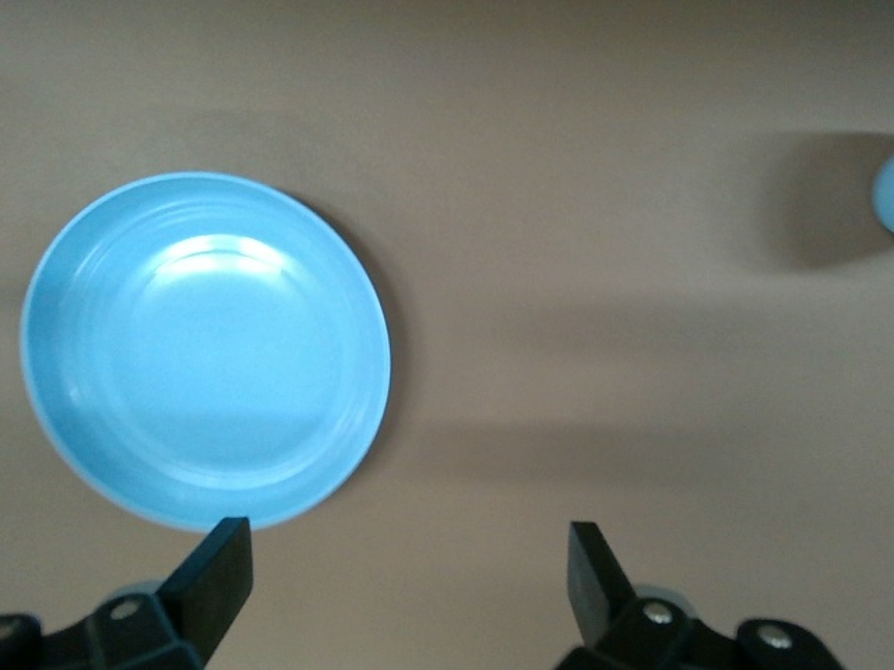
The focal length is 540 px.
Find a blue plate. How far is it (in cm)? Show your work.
Position in the image: (204, 351)
Opposite edges: (21, 361), (389, 340)
Span in the image = sqrt((389 - 21)**2 + (361 - 340)**2) = 369 px
Real span ~ 19.9 cm
Depth = focal length * real span / span in the image = 540 * 19.9 / 369 = 29.1 cm
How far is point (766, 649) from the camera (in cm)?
9.3
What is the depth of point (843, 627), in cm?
35.3
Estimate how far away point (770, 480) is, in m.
0.336
